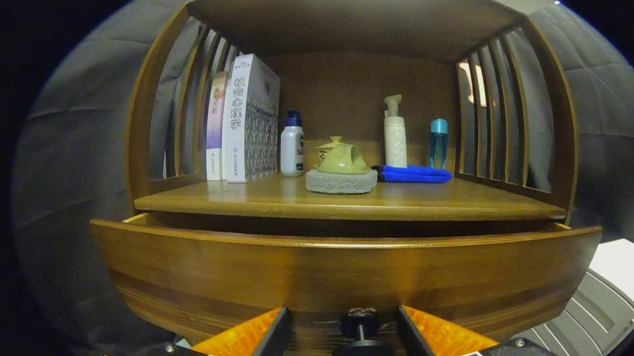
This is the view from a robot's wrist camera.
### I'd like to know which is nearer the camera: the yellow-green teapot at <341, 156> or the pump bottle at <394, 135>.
yellow-green teapot

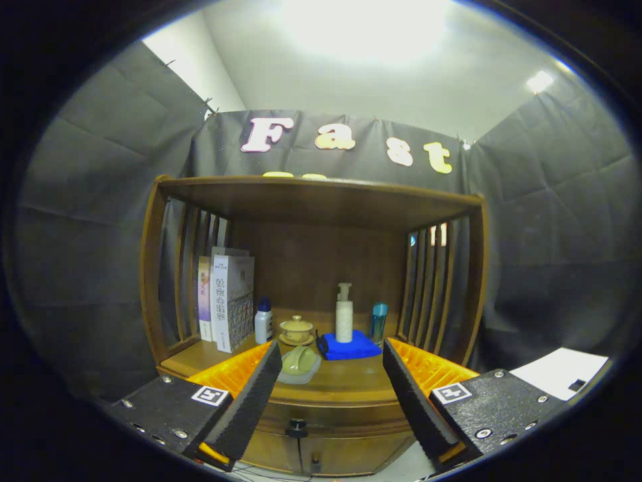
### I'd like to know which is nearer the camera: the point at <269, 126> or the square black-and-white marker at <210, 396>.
square black-and-white marker at <210, 396>

